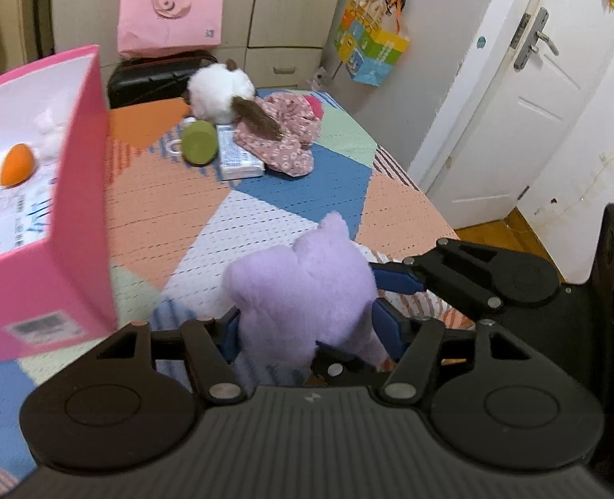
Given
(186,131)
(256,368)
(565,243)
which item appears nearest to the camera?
(256,368)

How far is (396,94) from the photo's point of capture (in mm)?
808

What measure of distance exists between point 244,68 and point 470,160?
2.948ft

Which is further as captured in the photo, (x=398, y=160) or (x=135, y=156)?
(x=398, y=160)

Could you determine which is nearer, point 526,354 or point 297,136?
point 526,354

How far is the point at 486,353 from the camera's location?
0.07 metres

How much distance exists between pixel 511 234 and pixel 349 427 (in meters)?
1.78

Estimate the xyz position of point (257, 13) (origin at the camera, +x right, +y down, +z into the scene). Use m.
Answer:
(-0.179, -0.830, 0.805)

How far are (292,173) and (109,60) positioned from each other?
91.3 cm

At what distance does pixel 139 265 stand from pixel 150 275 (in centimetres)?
1.4

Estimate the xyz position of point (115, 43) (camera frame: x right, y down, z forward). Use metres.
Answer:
(-0.617, -0.644, 0.634)

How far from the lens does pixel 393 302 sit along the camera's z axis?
0.24 meters

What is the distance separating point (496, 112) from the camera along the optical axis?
70.8 centimetres

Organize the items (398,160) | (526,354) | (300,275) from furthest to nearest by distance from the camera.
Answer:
1. (398,160)
2. (300,275)
3. (526,354)

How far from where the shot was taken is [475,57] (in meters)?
0.56

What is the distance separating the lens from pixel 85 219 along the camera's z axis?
0.15 metres

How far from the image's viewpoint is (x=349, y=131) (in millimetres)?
392

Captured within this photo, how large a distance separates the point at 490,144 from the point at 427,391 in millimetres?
1052

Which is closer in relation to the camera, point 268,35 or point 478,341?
point 478,341

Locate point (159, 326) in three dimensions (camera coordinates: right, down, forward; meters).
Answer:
(-0.104, 0.055, 0.187)

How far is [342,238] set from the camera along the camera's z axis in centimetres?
17.5

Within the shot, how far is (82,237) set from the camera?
0.14m

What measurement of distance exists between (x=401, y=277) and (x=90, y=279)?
0.19m
